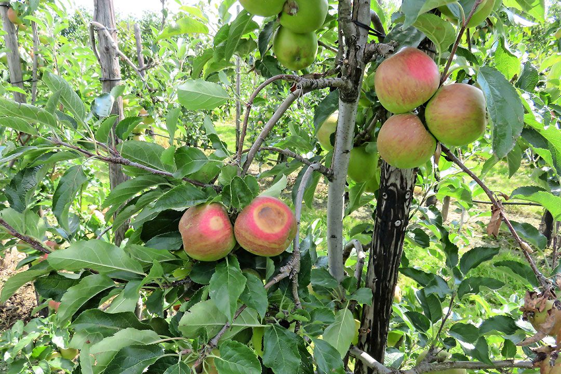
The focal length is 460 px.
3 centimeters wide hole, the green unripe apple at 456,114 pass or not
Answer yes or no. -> no
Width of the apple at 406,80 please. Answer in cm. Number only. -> 7.7
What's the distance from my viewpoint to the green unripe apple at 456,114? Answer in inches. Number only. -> 19.7
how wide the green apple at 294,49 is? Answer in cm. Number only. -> 6.1
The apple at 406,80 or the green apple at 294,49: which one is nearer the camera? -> apple
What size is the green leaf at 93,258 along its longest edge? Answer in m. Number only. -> 0.100
